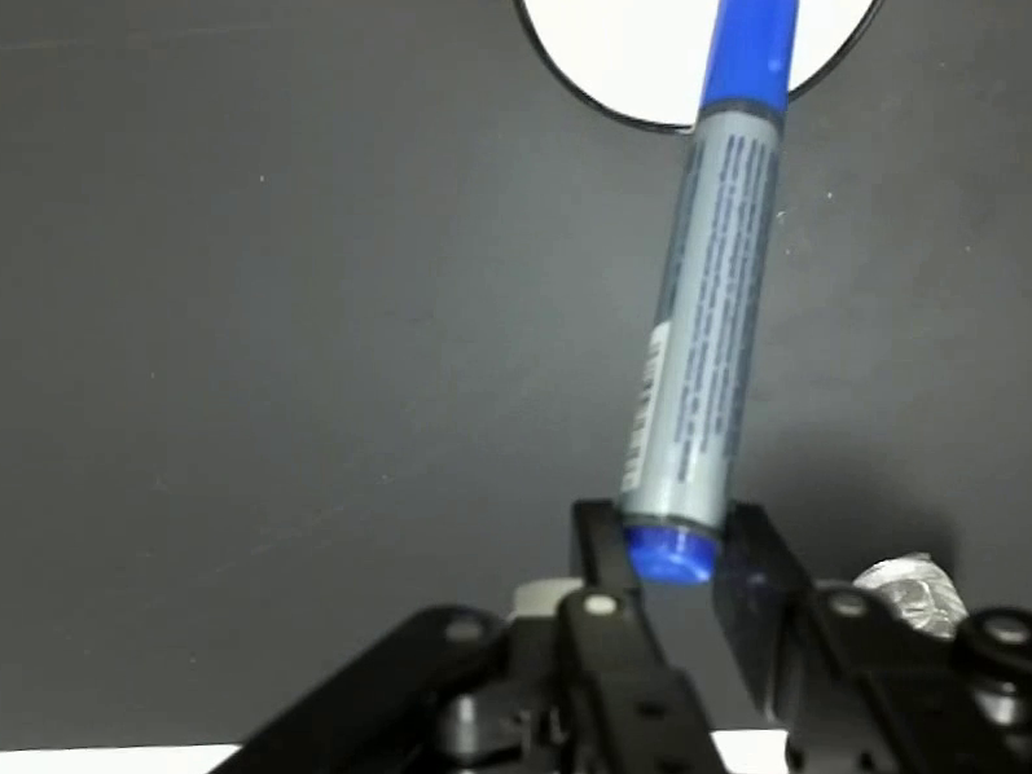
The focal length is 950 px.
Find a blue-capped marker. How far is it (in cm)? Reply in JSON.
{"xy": [685, 435], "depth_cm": 16.3}
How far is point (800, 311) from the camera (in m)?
0.378
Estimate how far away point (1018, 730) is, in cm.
11.6
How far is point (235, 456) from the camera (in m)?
0.445
